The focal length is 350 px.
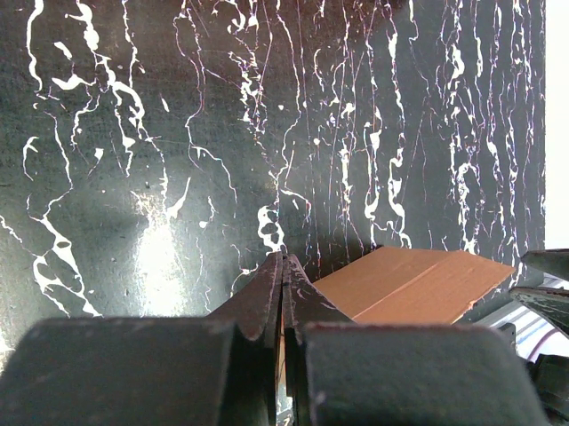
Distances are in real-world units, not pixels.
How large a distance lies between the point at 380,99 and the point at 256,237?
20.8cm

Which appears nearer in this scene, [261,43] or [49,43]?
[49,43]

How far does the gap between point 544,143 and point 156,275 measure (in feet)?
2.187

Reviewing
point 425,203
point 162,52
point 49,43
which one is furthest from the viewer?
point 425,203

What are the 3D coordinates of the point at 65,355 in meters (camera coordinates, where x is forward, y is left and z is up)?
(0.032, 0.020, -0.013)

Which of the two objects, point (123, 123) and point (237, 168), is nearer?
point (123, 123)

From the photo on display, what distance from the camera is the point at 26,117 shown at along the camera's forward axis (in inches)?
8.43

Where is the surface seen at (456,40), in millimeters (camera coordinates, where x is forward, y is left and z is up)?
(445, -221, 229)

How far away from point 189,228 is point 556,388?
46.4 centimetres

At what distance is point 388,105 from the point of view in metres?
0.385

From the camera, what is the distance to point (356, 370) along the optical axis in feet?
0.102

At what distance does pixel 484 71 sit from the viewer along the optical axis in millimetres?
484

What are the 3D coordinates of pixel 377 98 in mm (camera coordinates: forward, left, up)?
(375, -100, 128)

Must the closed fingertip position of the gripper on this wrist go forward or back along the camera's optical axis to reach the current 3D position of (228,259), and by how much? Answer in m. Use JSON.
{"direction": "forward", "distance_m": 0.145}

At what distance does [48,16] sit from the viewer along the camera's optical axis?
21.7cm

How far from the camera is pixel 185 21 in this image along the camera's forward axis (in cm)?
26.2

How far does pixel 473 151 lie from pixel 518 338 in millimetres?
353

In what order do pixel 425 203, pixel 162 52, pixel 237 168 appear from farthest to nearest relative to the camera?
1. pixel 425 203
2. pixel 237 168
3. pixel 162 52

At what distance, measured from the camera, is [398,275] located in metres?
0.302

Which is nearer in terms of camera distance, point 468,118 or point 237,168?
point 237,168

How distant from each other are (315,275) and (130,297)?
170 millimetres

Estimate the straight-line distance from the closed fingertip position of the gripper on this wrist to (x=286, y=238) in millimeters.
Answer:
175

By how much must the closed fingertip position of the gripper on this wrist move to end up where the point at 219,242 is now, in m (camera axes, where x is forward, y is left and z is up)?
(0.139, 0.053, -0.003)

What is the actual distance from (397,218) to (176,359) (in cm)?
40.0

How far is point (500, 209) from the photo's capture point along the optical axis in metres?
0.531

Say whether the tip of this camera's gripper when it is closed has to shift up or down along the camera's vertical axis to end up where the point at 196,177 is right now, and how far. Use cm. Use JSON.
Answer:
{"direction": "up", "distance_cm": 5.0}

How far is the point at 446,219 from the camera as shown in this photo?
0.457m
